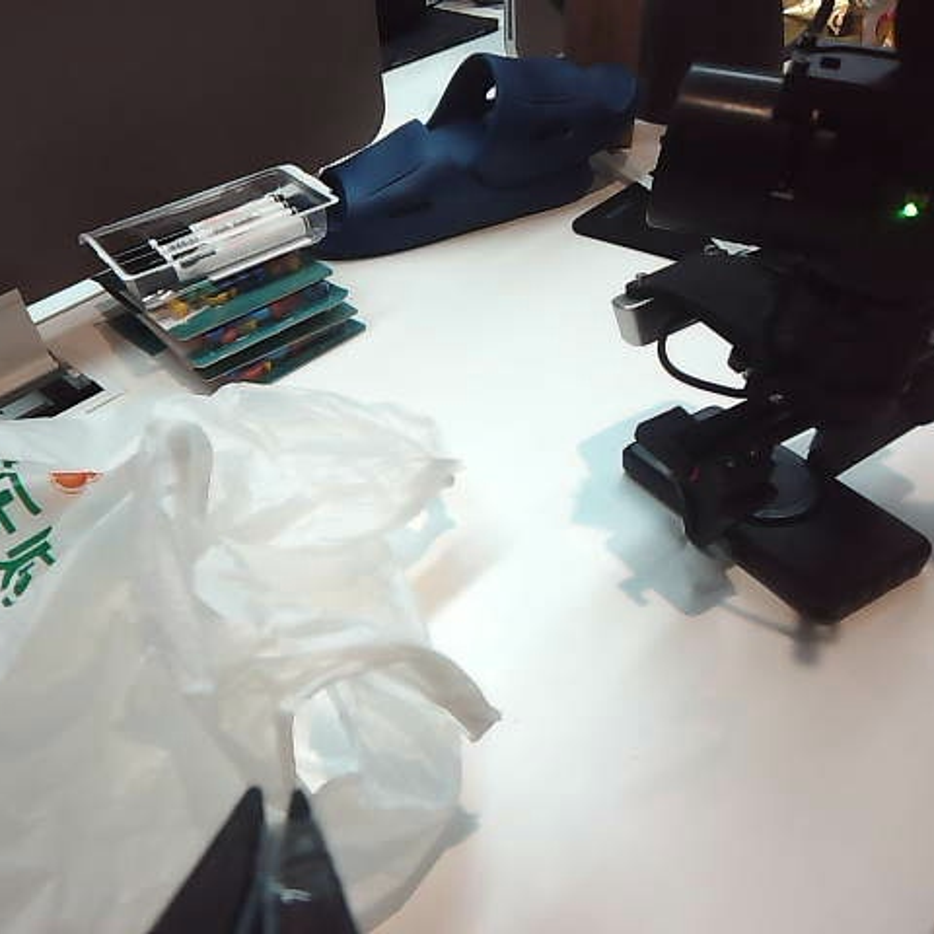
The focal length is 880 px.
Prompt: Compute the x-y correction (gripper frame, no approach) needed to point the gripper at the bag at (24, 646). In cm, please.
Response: Left: 9.5 centimetres, then down: 10.1 centimetres

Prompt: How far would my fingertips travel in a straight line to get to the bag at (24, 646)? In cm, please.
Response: About 20.2 centimetres

